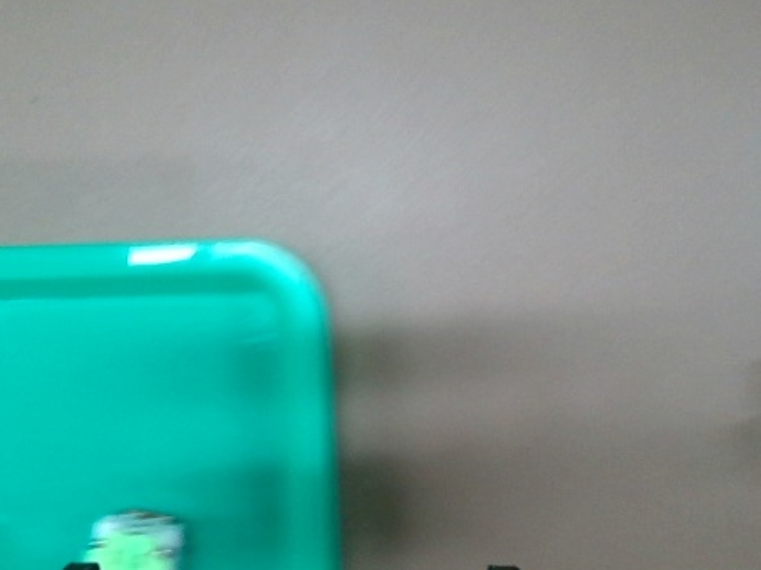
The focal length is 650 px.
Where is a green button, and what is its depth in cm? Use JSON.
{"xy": [123, 554], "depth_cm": 29.2}
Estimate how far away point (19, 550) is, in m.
0.32
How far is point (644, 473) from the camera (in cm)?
31.3
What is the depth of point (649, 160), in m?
0.30
